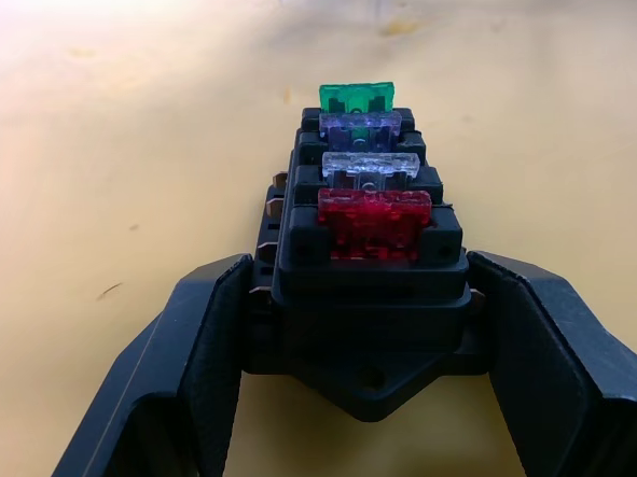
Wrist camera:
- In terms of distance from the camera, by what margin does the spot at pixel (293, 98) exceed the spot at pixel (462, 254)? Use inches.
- 3.6 inches
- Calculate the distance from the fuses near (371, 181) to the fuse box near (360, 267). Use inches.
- 0.8 inches
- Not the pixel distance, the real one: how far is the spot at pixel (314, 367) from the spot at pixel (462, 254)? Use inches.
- 1.3 inches
